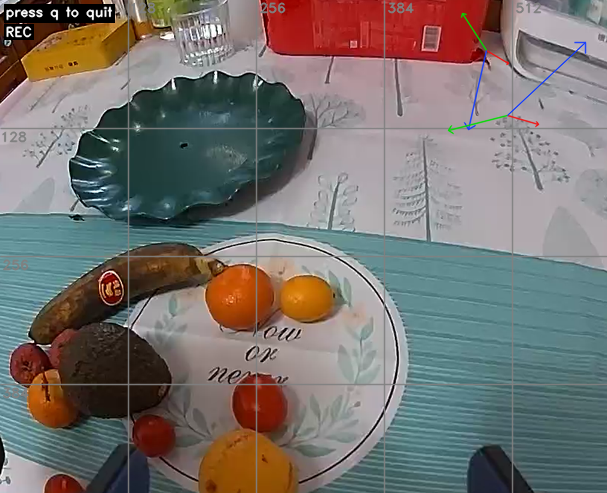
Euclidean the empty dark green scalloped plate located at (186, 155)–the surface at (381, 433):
0.321 m
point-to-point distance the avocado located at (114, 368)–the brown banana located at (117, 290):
0.081 m
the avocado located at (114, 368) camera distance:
0.249 m
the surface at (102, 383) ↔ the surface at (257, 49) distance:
0.526 m
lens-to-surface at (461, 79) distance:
0.540 m
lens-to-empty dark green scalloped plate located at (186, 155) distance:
0.441 m
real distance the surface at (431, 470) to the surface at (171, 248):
0.234 m
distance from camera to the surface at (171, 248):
0.323 m
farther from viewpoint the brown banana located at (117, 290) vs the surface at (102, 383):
the brown banana located at (117, 290)
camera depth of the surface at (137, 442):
0.246 m
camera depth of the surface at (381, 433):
0.261 m
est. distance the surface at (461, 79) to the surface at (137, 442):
0.542 m
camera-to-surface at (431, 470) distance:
0.243 m
